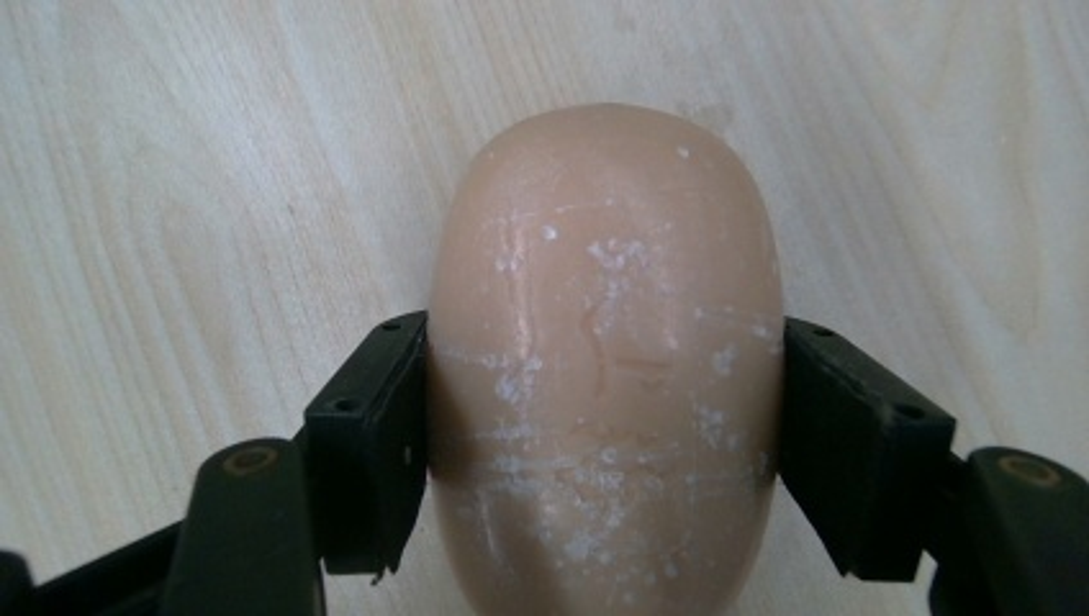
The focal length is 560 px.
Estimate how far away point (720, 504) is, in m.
0.076
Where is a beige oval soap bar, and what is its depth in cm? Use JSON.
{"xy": [607, 324], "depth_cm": 7.3}
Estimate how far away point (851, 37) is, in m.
0.123
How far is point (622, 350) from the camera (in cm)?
7.3
